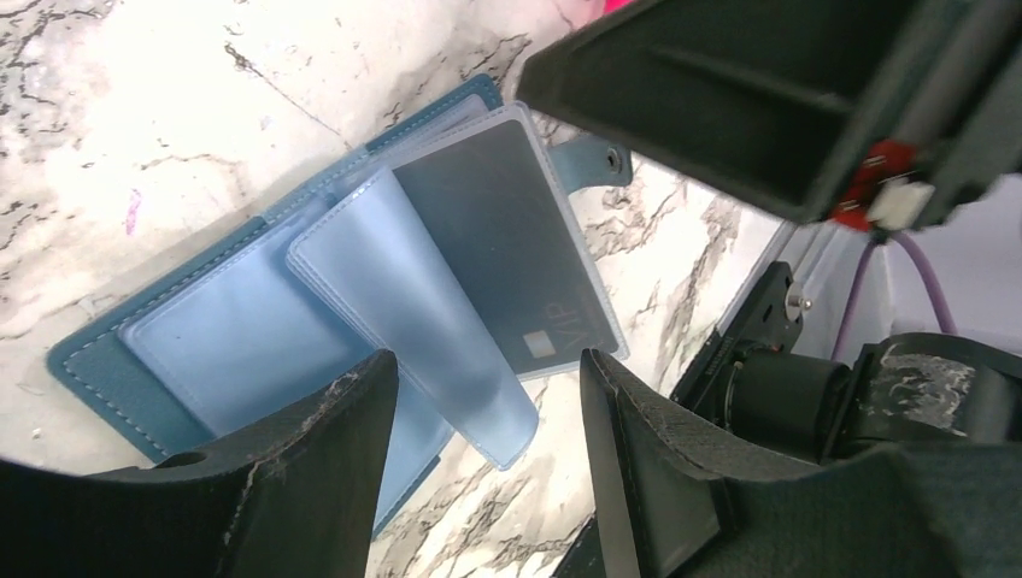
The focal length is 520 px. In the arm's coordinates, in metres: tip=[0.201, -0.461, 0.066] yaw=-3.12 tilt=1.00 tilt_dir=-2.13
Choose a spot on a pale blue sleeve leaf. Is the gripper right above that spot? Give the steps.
Pale blue sleeve leaf: at (410, 301)
Spot straight below the gripper: (456, 352)
Error right in the picture ~ -0.016 m
Error up in the picture ~ 0.016 m
Picture right, in the arm's axes = (cos(yaw), sin(yaw)) = (cos(-3.12), sin(-3.12)) = (-1.000, -0.022)
Picture up, in the arm's axes = (-sin(yaw), cos(yaw)) = (0.022, -1.000)
Move = error right * picture right + error up * picture up = -0.016 * (-1.000, -0.022) + 0.016 * (0.022, -1.000) = (0.016, -0.016) m
Goal = tip + move = (0.201, -0.461) + (0.016, -0.016) = (0.217, -0.477) m
Distance to move = sqrt(0.016**2 + (-0.016)**2) = 0.023 m
Lined up (within 0.02 m)? 0.023 >= 0.02, so no
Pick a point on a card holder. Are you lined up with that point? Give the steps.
Card holder: at (180, 349)
Spot straight below the gripper: (456, 352)
Error right in the picture ~ -0.070 m
Error up in the picture ~ 0.006 m
Picture right, in the arm's axes = (cos(yaw), sin(yaw)) = (cos(-3.12), sin(-3.12)) = (-1.000, -0.022)
Picture up, in the arm's axes = (-sin(yaw), cos(yaw)) = (0.022, -1.000)
Move = error right * picture right + error up * picture up = -0.070 * (-1.000, -0.022) + 0.006 * (0.022, -1.000) = (0.070, -0.004) m
Goal = tip + move = (0.201, -0.461) + (0.070, -0.004) = (0.271, -0.465) m
Distance to move = sqrt(0.070**2 + (-0.004)**2) = 0.070 m
Lined up (within 0.02 m)? 0.070 >= 0.02, so no
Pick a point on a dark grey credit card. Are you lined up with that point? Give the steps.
Dark grey credit card: at (506, 230)
Spot straight below the gripper: (456, 352)
Error right in the picture ~ 0.008 m
Error up in the picture ~ 0.037 m
Picture right, in the arm's axes = (cos(yaw), sin(yaw)) = (cos(-3.12), sin(-3.12)) = (-1.000, -0.022)
Picture up, in the arm's axes = (-sin(yaw), cos(yaw)) = (0.022, -1.000)
Move = error right * picture right + error up * picture up = 0.008 * (-1.000, -0.022) + 0.037 * (0.022, -1.000) = (-0.007, -0.037) m
Goal = tip + move = (0.201, -0.461) + (-0.007, -0.037) = (0.194, -0.498) m
Distance to move = sqrt((-0.007)**2 + (-0.037)**2) = 0.038 m
Lined up (within 0.02 m)? 0.038 >= 0.02, so no
